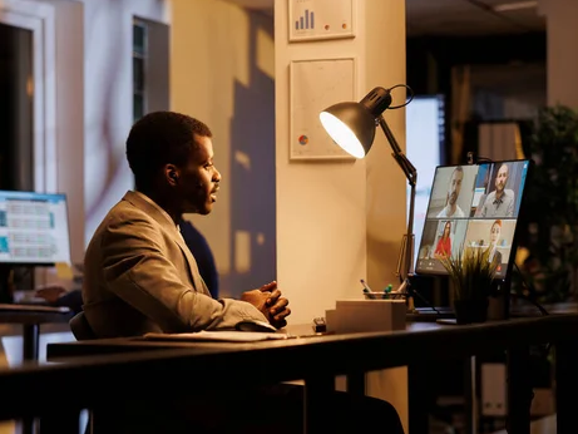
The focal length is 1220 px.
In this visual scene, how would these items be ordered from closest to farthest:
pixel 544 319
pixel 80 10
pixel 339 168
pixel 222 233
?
pixel 544 319 → pixel 339 168 → pixel 80 10 → pixel 222 233

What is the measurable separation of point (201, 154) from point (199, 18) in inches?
195

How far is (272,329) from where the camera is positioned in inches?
107

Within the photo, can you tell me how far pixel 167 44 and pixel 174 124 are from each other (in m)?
4.60

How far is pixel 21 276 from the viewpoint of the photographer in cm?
625

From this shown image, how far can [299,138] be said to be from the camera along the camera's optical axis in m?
4.43

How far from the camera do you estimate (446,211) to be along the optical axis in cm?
364

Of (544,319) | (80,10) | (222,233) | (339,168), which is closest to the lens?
(544,319)

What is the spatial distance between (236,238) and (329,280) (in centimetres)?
375

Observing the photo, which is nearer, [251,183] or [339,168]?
[339,168]

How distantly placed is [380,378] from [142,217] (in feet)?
5.86

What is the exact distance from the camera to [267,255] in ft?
28.0

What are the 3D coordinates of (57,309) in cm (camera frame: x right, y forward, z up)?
(-98, 522, -39)

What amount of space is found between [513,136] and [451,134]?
1.59 feet

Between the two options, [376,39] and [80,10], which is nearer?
[376,39]

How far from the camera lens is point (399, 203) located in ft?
14.9

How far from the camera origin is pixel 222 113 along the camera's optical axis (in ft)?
26.2

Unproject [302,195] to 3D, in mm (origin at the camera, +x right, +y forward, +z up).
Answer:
(50, 4442, 80)

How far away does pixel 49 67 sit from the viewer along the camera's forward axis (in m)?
6.69

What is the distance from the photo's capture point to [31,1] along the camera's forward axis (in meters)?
6.57

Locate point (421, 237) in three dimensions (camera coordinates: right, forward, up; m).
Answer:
(0.41, 3.74, -0.06)

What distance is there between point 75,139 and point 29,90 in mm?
358
